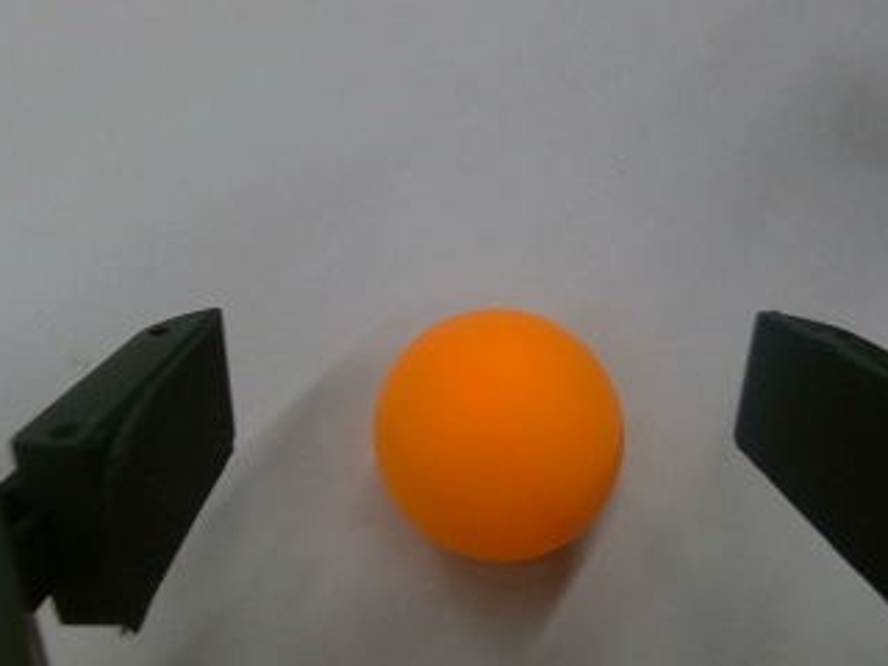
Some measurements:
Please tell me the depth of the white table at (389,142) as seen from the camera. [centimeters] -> 16.2 centimeters
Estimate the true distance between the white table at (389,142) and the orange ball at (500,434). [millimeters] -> 104 millimeters
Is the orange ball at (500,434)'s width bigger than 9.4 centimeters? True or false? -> False
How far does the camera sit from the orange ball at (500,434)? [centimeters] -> 8.3 centimeters
